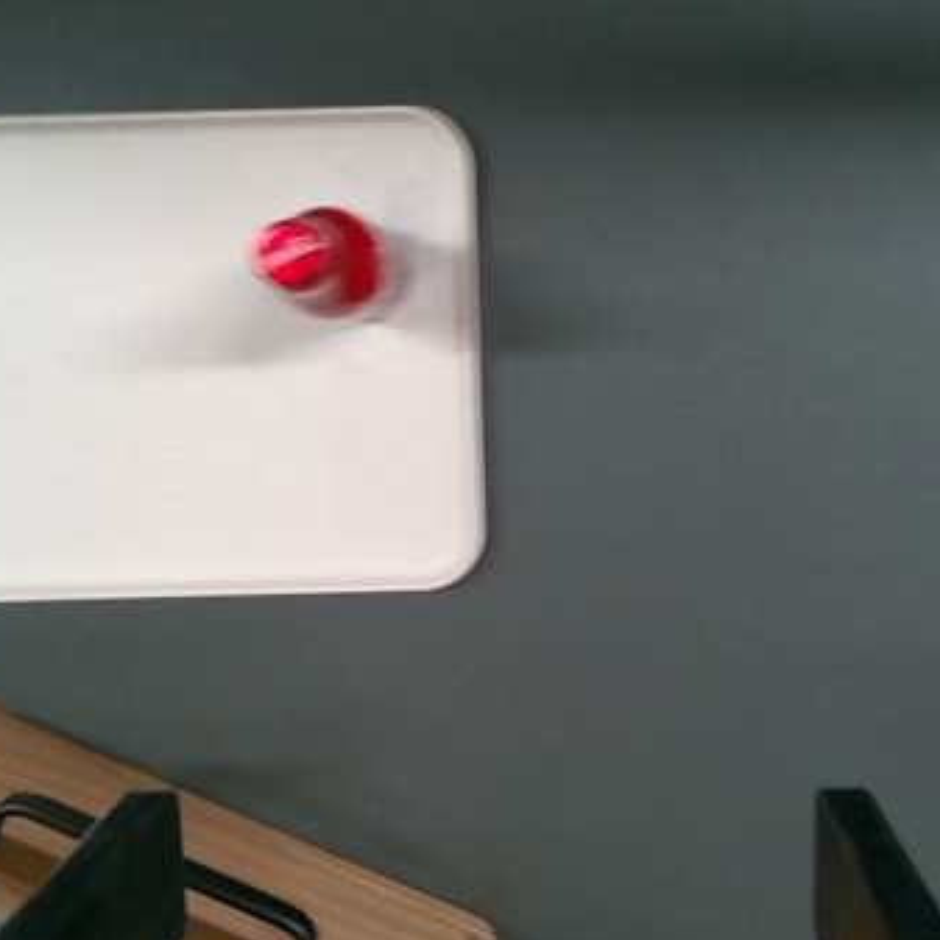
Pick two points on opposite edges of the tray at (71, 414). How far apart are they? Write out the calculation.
Actual size ≈ 26.8 cm
Opposite edges: (120, 116), (133, 598)
Apparent size = √((133 - 120)² + (598 - 116)²) = 482 px
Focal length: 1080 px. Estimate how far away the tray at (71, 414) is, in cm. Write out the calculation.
Distance from the camera = focal length · actual size / apparent size = 1080 · 26.8 / 482 = 60.0 cm
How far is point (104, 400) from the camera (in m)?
0.60
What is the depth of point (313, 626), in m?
0.62
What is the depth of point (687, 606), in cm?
62.3
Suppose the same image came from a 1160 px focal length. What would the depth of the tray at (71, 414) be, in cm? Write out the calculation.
Distance from the camera = focal length · actual size / apparent size = 1160 · 26.8 / 482 = 64.5 cm
